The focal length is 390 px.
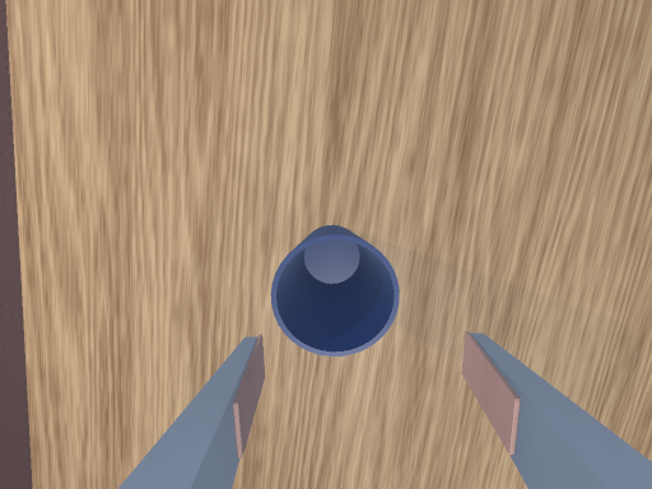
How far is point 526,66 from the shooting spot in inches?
11.02

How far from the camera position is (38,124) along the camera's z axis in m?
0.29

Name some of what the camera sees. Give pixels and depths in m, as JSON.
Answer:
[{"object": "cup", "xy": [335, 293], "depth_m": 0.292}]

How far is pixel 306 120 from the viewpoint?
0.29 meters

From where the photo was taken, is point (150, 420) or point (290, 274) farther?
point (150, 420)

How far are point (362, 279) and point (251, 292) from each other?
9.3 centimetres

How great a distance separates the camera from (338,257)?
0.30 m

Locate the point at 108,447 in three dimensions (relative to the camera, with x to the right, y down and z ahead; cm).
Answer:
(-19.3, 18.1, 34.5)

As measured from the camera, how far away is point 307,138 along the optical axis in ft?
0.95

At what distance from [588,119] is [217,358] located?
34.6cm

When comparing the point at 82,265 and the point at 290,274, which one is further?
the point at 82,265

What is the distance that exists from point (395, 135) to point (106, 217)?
231 mm

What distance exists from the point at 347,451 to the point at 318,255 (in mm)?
183

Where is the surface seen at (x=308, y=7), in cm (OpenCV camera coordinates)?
(-1.2, -16.6, 27.1)

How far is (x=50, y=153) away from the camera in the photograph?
0.29 meters

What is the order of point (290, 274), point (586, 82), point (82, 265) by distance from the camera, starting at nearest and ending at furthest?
point (290, 274) < point (586, 82) < point (82, 265)

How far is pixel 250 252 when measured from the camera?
0.31 m

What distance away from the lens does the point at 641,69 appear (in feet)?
0.92
